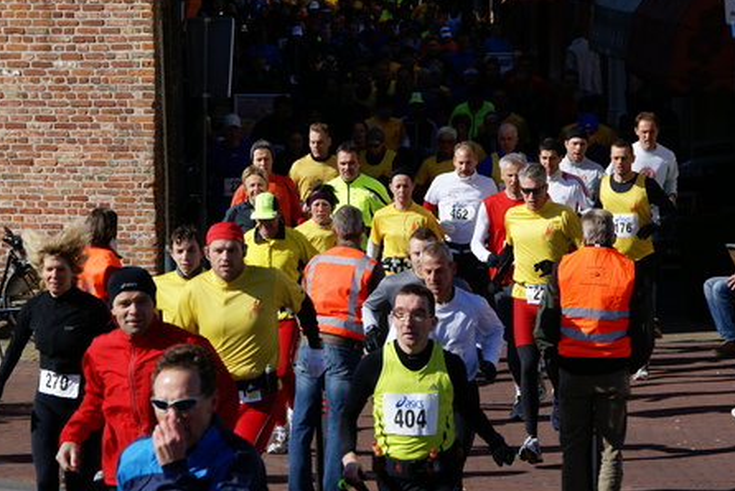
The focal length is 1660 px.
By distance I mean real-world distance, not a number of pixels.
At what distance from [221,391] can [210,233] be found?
7.13 ft

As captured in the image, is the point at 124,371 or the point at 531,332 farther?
the point at 531,332

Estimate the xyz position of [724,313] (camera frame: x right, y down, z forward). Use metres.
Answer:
(2.91, 0.56, 13.65)

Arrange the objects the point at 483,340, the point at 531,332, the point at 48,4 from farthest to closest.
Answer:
the point at 48,4 > the point at 531,332 > the point at 483,340

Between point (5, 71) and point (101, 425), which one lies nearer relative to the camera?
point (101, 425)

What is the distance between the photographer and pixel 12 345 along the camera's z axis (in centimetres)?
855

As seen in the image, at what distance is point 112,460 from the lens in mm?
7280

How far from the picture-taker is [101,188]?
1657 centimetres

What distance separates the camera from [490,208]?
1256 cm

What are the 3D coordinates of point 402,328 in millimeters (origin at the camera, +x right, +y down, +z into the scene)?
(151, 356, 7106)

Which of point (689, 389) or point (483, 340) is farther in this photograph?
point (689, 389)

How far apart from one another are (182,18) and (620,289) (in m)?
9.97

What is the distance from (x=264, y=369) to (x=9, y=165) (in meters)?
8.62

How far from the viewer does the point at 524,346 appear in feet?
37.4

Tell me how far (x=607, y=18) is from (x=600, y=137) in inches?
304

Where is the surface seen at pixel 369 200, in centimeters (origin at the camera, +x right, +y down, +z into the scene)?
(2, -36, 1321)

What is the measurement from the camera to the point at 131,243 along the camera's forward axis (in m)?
16.6

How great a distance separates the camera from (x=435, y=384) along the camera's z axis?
23.7 ft

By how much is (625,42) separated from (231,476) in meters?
18.7

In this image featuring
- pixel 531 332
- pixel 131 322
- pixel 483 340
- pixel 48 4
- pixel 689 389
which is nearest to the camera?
pixel 131 322

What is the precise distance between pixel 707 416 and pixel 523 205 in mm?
2309

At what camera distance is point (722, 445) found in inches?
465

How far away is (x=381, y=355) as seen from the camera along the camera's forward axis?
7354mm
